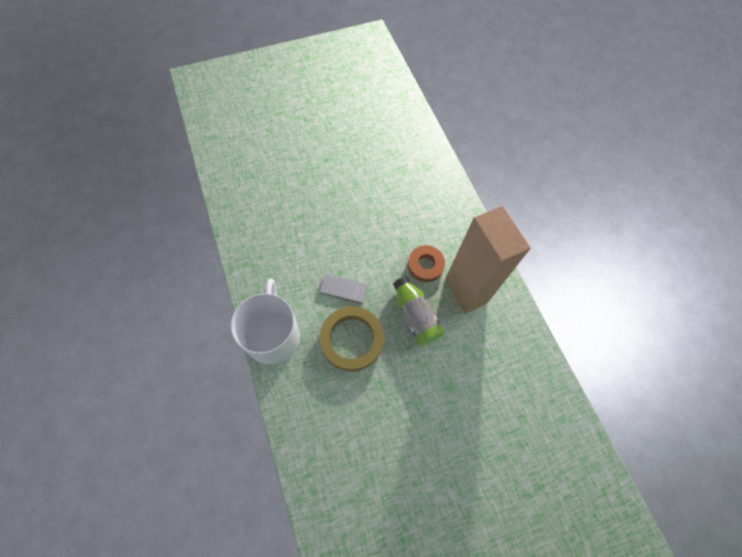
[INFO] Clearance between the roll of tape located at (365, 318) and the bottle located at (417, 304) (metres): 0.042 metres
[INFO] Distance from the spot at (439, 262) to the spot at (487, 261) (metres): 0.191 metres
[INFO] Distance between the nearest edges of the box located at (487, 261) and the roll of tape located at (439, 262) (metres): 0.010 metres
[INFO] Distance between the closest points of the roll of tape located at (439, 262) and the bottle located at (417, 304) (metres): 0.018 metres
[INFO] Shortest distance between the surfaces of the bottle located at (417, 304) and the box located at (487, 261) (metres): 0.057 metres
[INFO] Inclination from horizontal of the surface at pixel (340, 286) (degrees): 0°
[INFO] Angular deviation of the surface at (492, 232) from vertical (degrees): 89°
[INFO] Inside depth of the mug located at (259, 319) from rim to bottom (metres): 0.085 metres
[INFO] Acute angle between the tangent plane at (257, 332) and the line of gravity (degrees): 90°
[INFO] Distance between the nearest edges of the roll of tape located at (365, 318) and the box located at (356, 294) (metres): 0.014 metres
